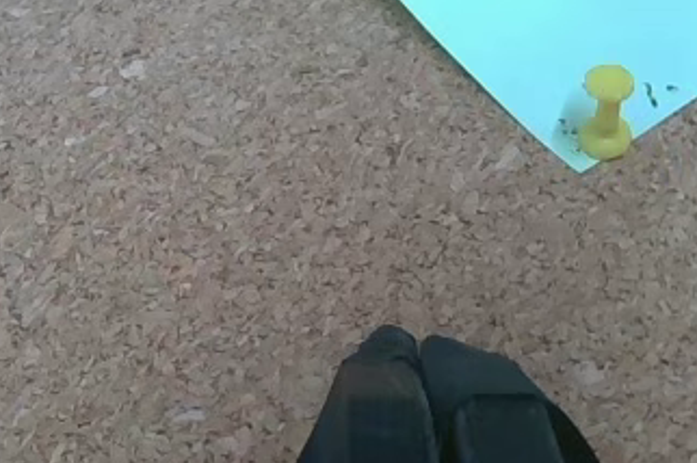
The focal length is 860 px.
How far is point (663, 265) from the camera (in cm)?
11.5
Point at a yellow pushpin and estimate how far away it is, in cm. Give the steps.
Position in the image: (607, 137)
Edge pixels: (604, 159), (607, 66)
Span in the image = √((607 − 604)² + (159 − 66)²) = 93 px
Actual span ≈ 1.3 cm
Depth = focal length × actual span ÷ span in the image = 860 × 1.3 ÷ 93 = 12.0 cm
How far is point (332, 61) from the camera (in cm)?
13.7
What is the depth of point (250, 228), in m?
0.12
